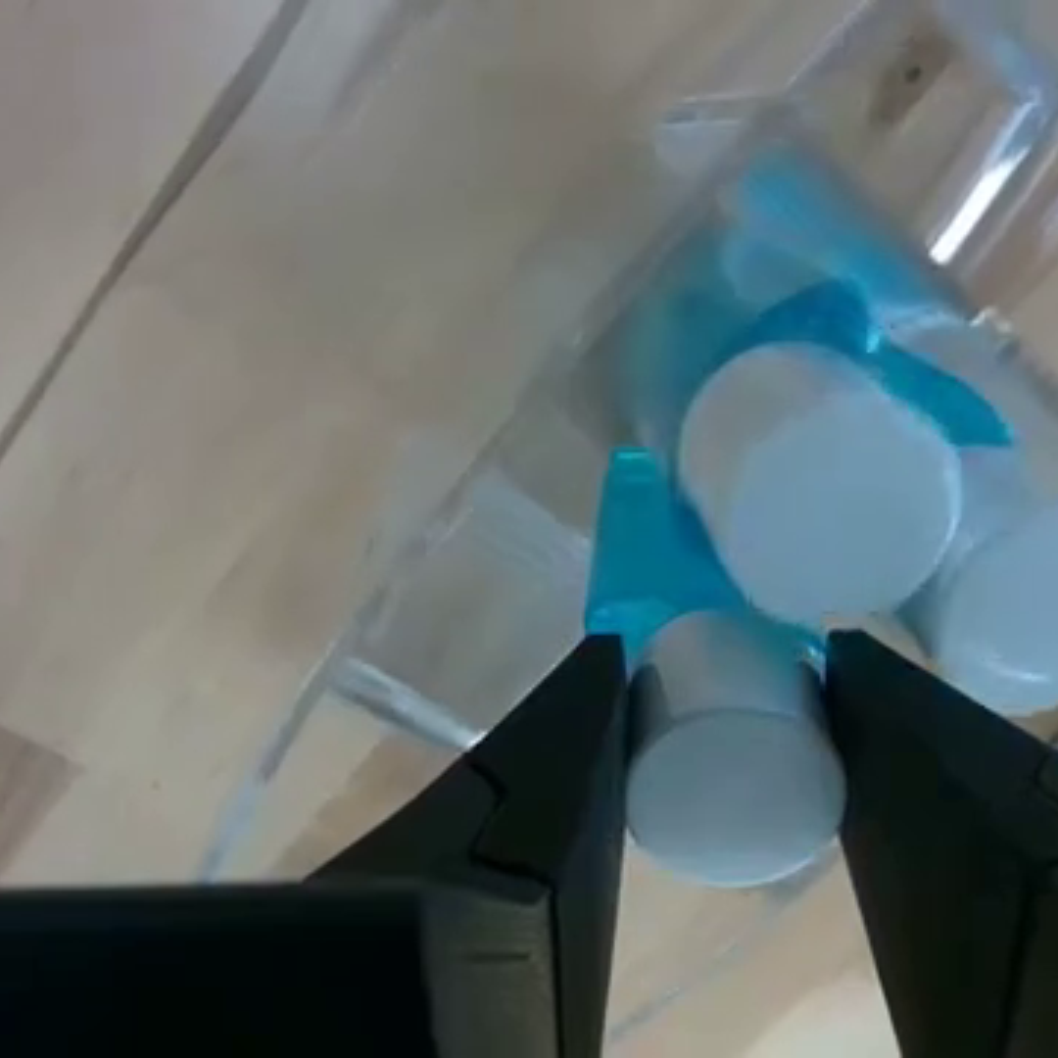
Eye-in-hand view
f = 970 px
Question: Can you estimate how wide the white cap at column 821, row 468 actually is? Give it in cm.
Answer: 3

